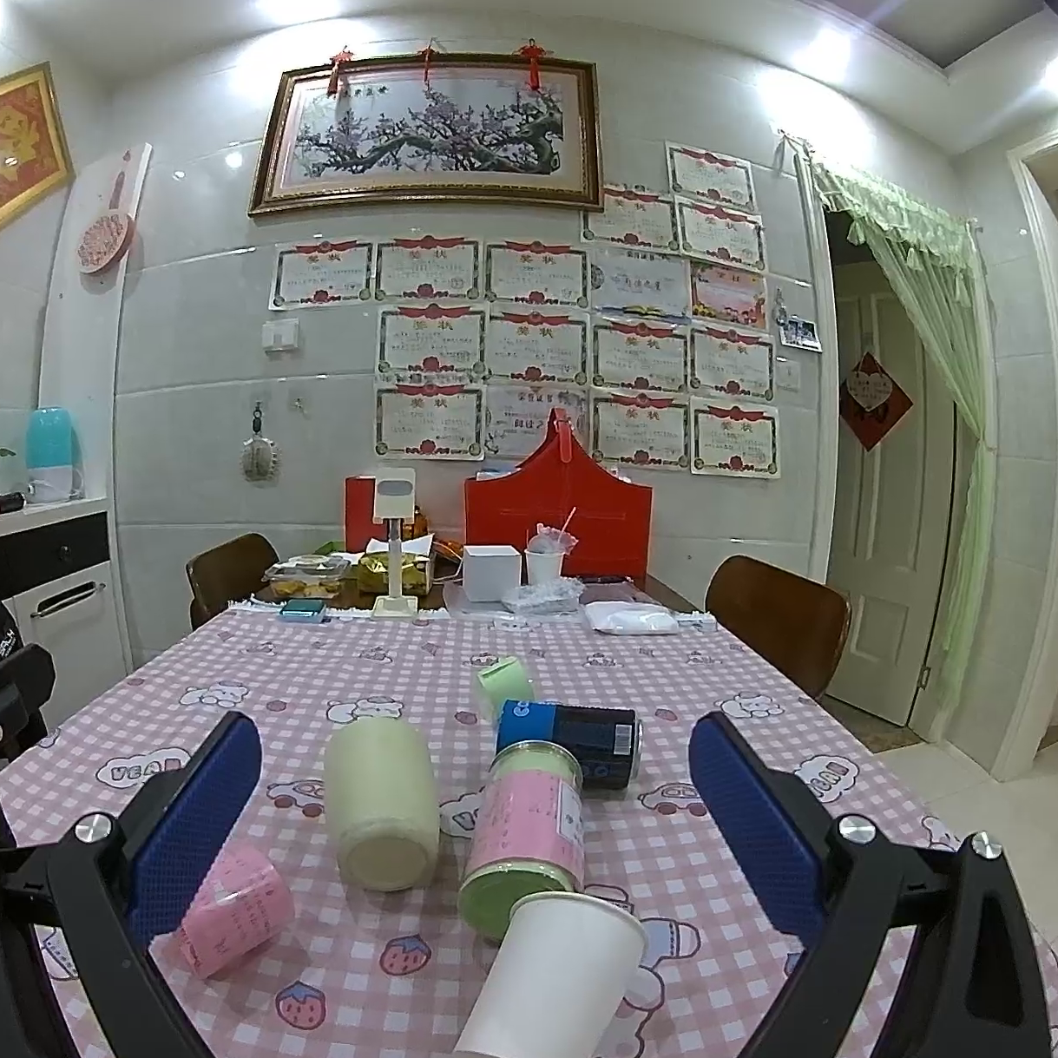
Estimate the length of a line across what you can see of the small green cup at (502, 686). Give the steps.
Physical size ≈ 5.7 cm
Endpoints: (477, 702), (527, 673)
Apparent size = sqrt((527 - 477)^2 + (702 - 673)^2) = 58 px
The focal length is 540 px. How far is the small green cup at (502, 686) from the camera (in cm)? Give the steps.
Distance from the camera = focal length * physical size / apparent size = 540 * 5.7 / 58 = 53.1 cm
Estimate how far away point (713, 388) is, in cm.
129.5
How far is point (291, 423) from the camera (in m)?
1.33
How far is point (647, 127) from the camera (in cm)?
112.5
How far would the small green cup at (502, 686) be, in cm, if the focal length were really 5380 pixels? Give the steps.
Distance from the camera = focal length * physical size / apparent size = 5380 * 5.7 / 58 = 528.7 cm
